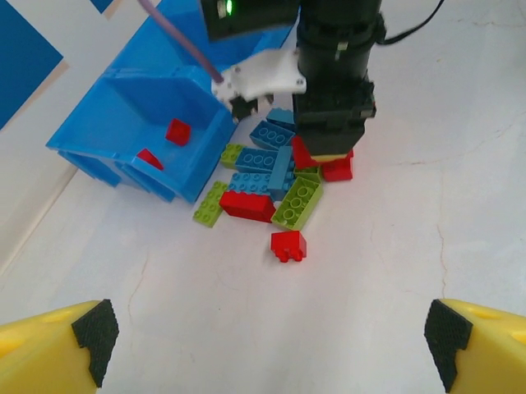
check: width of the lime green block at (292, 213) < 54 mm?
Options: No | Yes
Yes
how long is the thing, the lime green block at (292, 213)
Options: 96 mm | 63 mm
63 mm
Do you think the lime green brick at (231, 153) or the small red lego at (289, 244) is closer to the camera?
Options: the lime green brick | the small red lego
the small red lego
